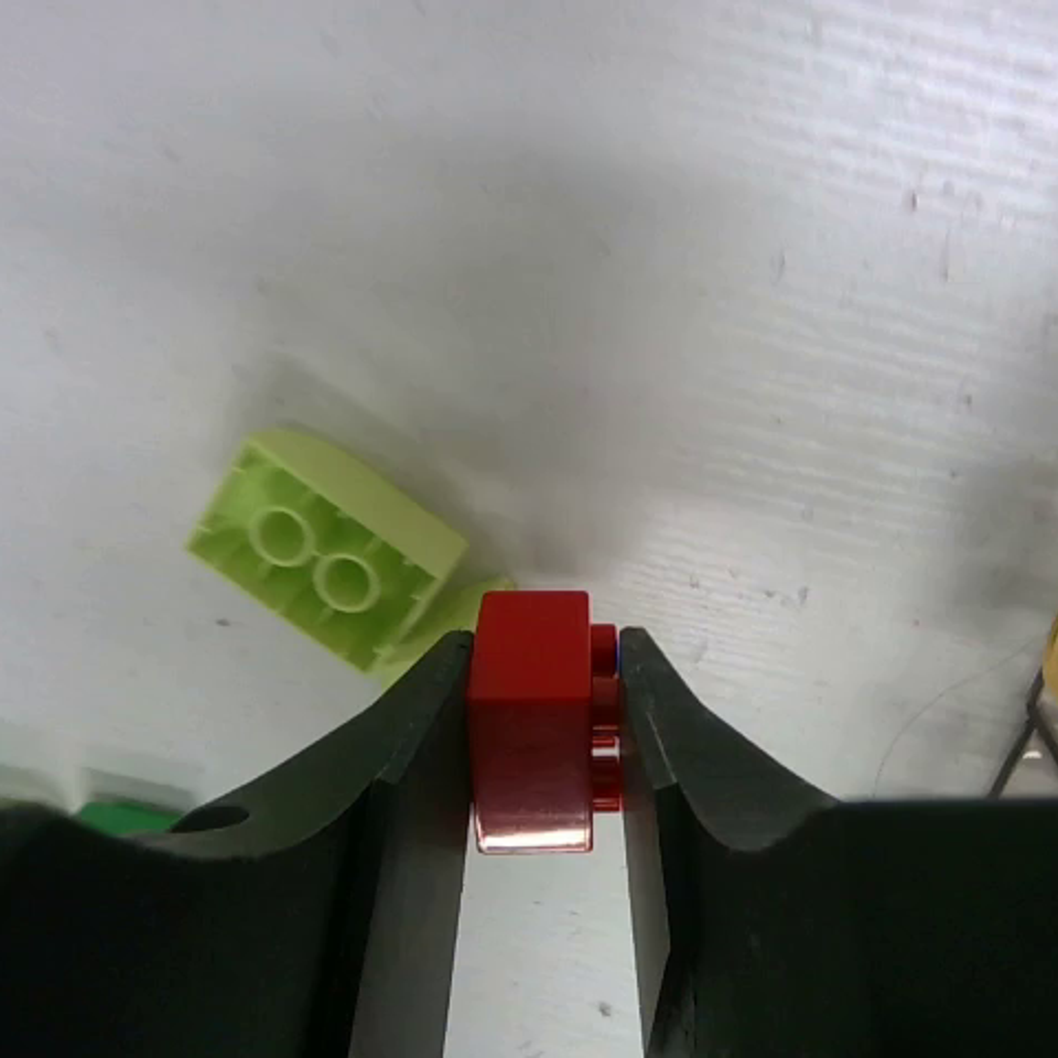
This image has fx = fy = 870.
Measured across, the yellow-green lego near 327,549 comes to 48mm.
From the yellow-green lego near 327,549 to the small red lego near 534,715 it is 71mm.
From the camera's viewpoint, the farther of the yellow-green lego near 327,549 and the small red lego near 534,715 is the yellow-green lego.
